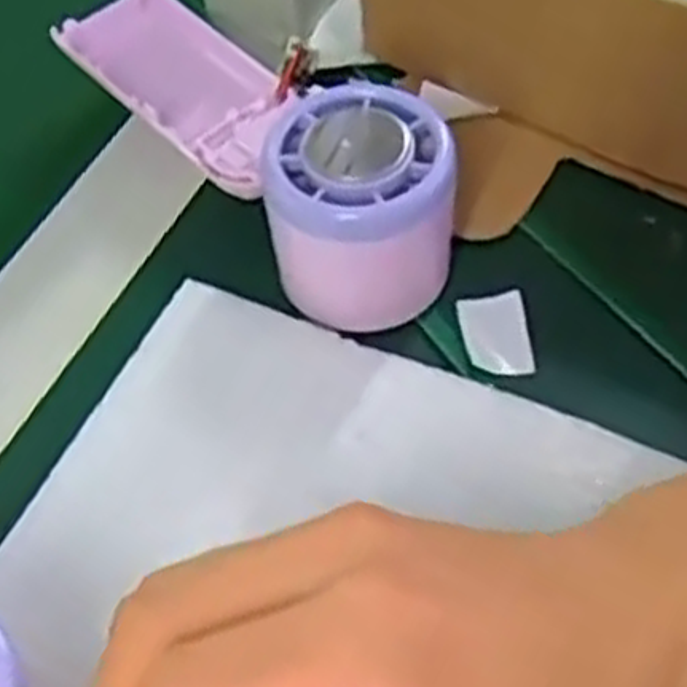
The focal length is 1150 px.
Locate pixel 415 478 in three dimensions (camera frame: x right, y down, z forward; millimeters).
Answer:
(20, 38, 321)

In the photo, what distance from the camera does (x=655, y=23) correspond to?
0.35m

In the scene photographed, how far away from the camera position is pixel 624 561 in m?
0.25

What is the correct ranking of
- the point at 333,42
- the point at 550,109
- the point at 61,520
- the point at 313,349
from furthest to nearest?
1. the point at 333,42
2. the point at 550,109
3. the point at 313,349
4. the point at 61,520

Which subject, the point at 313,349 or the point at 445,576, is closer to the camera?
the point at 445,576

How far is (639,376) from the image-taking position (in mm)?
352

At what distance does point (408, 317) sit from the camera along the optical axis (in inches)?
14.27

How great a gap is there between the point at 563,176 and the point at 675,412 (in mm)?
102

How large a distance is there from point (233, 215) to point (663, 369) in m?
0.14

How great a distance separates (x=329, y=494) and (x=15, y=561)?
87 millimetres

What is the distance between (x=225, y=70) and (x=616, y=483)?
7.76 inches

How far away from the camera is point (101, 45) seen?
40.5 centimetres

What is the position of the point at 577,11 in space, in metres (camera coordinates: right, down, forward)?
(0.072, -0.102, 0.361)

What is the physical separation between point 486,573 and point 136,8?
273 mm

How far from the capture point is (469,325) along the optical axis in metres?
0.36

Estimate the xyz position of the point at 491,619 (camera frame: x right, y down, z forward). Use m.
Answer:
(0.028, 0.052, 0.215)

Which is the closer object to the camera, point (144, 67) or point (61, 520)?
point (61, 520)

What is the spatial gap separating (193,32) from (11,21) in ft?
0.72

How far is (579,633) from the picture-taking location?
0.739 ft

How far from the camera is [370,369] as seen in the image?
0.34 m

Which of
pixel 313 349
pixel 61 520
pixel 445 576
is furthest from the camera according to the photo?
pixel 313 349

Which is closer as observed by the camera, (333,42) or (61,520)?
(61,520)

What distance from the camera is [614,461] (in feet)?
1.04
